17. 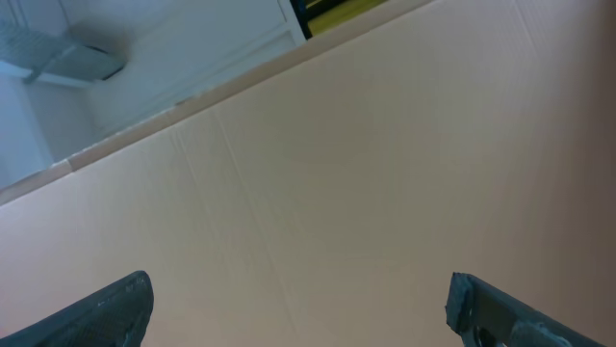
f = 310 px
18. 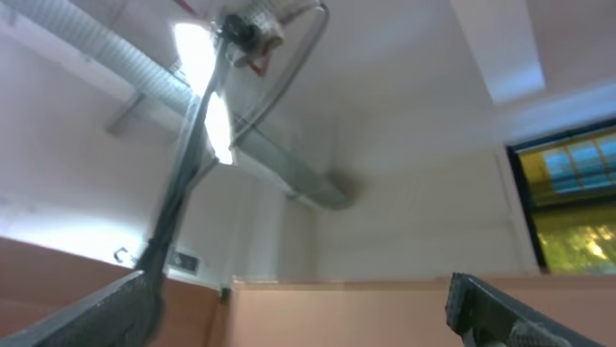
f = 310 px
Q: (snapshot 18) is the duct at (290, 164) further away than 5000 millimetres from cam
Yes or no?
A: no
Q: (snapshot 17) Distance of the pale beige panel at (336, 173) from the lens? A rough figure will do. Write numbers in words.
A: five hundred sixty-nine millimetres
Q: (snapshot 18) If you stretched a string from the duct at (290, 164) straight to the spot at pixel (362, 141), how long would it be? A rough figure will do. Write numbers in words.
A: seven hundred forty-five millimetres
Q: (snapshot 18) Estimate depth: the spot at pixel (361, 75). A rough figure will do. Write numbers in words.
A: two thousand four hundred sixty-three millimetres
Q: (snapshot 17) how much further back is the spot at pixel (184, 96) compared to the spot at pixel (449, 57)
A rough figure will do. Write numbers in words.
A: one thousand seven hundred eighty-three millimetres
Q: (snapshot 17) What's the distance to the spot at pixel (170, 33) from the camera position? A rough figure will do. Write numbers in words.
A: two thousand two hundred sixty-five millimetres
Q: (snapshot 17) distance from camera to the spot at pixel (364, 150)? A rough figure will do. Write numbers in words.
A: five hundred fifty-six millimetres
